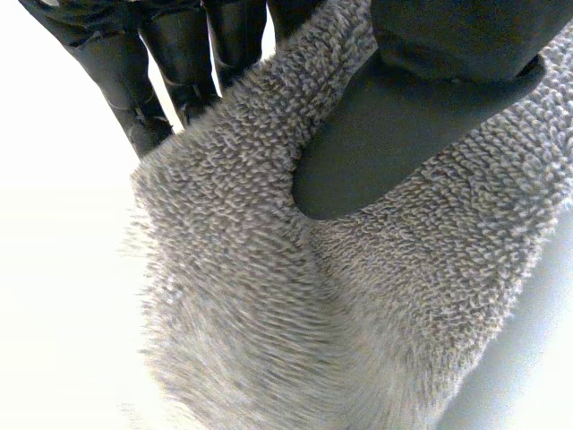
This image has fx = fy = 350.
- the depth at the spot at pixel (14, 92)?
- 51.4 cm
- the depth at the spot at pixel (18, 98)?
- 51.5 cm
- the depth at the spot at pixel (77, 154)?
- 52.9 cm
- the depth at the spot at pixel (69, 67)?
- 53.9 cm
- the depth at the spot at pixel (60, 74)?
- 53.3 cm
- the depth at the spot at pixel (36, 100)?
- 51.9 cm
